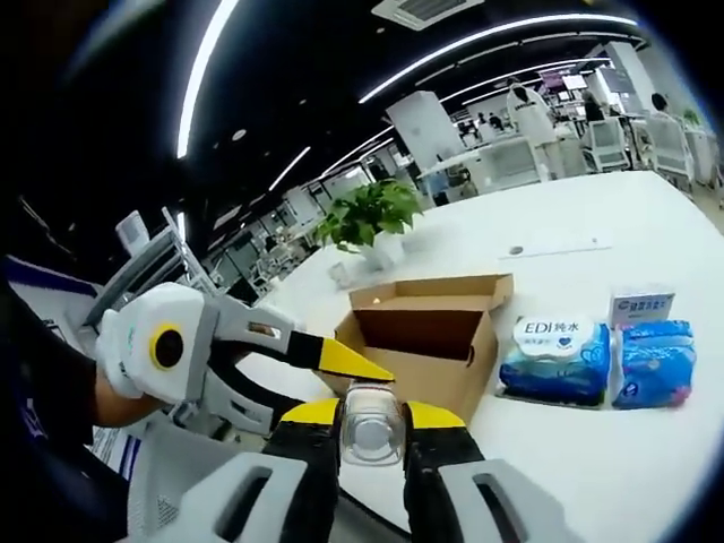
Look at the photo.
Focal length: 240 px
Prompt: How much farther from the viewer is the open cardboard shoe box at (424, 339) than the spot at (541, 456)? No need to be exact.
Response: 24 cm

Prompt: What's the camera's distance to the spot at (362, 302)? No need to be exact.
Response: 53 cm

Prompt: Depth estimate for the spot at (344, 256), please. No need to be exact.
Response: 135 cm

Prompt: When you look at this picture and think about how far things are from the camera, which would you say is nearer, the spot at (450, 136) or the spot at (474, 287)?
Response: the spot at (474, 287)

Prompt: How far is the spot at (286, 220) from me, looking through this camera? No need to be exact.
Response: 574 cm

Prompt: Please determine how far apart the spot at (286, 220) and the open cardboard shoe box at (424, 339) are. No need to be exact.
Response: 614 cm

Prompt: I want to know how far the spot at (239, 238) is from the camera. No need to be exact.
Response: 551 cm

